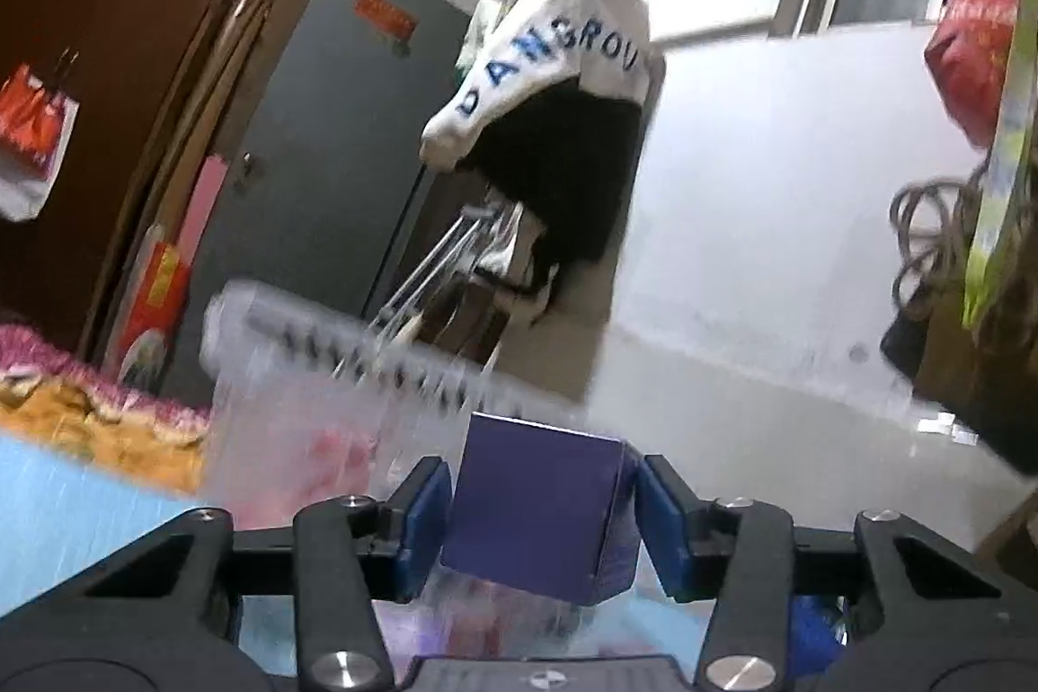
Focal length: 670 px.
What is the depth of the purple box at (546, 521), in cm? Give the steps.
Real span ~ 3.5 cm
Edge pixels: (532, 591), (566, 430)
Span in pixels = sqrt((566 - 532)**2 + (591 - 430)**2) = 165 px
Distance = focal length * real span / span in pixels = 670 * 3.5 / 165 = 14.2 cm
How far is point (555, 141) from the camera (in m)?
1.415
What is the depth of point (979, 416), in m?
0.564
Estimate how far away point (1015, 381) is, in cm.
52.0
